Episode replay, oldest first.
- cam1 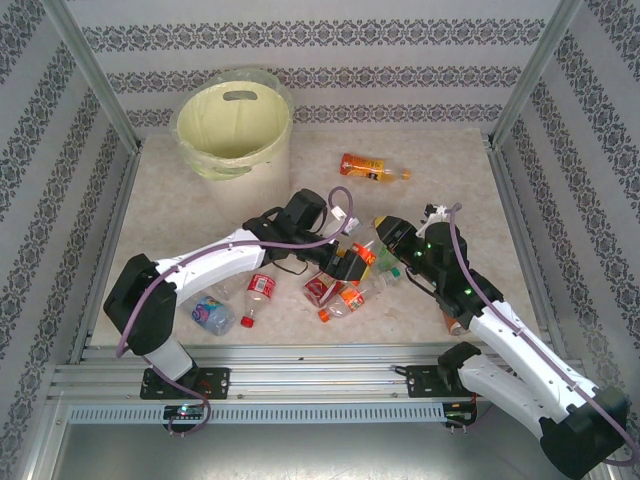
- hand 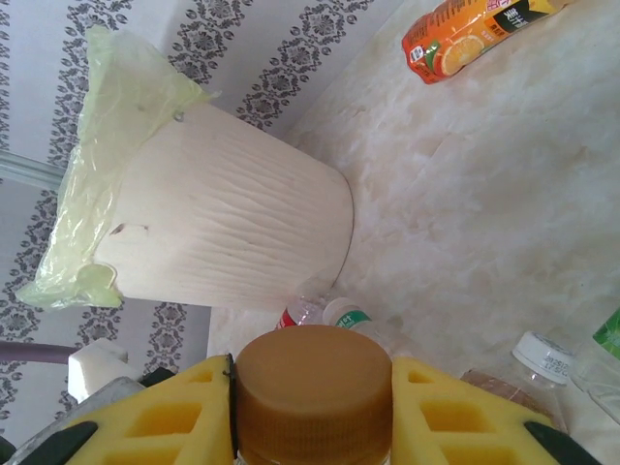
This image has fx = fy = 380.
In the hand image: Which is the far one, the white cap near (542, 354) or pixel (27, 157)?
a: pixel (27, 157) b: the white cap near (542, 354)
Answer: a
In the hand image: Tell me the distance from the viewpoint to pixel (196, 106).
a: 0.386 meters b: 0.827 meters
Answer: a
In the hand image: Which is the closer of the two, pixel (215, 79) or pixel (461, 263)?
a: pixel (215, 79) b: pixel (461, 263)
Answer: b
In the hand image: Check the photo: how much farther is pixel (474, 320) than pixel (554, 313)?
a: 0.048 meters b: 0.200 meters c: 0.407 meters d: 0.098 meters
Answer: a
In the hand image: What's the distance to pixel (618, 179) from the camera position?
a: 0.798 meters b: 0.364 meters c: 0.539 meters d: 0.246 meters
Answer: d
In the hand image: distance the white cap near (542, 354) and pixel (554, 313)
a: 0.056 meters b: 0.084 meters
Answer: a
